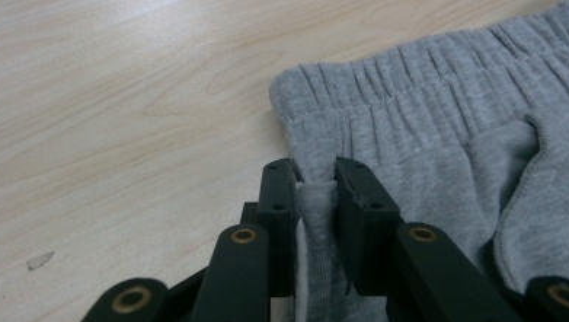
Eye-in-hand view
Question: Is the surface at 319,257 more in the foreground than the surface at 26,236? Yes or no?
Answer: Yes

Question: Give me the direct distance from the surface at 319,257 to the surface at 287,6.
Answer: Roughly 11.7 cm

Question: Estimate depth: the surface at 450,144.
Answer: Roughly 10.6 cm

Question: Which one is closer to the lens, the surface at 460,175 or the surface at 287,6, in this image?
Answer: The surface at 460,175

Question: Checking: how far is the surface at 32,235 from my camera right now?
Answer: Roughly 11.2 cm

